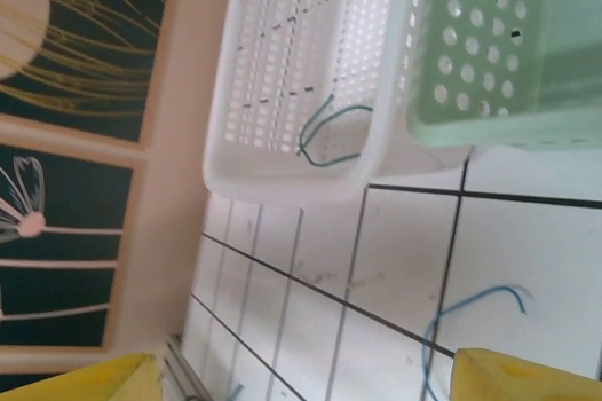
Which side of the image has the teal basket near (536,31) in it, right or left?
right
Which half of the frame is the better place to drop a tool that must not touch the part of the teal basket near (536,31), right or left?
left
